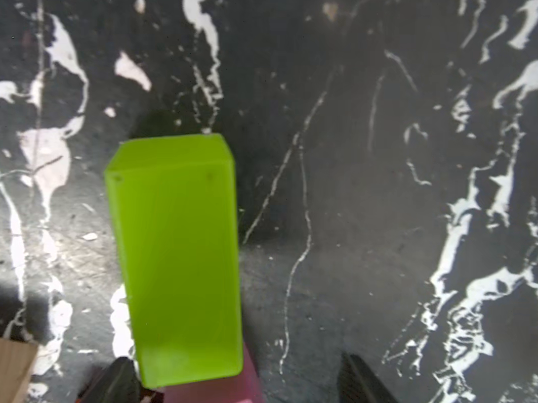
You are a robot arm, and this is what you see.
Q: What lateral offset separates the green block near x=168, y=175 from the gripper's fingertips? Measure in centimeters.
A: Left: 2.2cm
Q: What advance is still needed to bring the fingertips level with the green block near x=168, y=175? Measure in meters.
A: 0.007m
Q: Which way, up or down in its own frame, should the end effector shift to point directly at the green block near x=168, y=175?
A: Up
